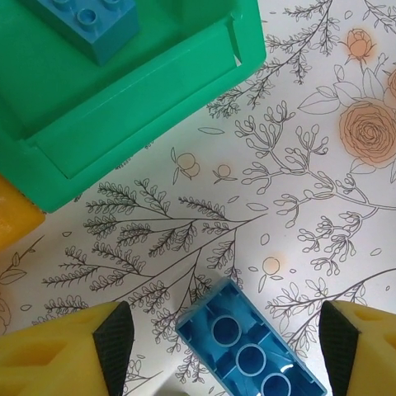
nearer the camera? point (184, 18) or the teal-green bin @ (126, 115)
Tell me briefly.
The teal-green bin @ (126, 115).

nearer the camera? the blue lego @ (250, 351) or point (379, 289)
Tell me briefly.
The blue lego @ (250, 351).

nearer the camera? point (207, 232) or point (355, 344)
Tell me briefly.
Point (355, 344).

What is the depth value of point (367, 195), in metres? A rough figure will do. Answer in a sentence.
The depth is 0.17 m.

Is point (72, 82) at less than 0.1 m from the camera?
Nope

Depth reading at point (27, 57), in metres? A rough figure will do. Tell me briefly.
0.17 m.

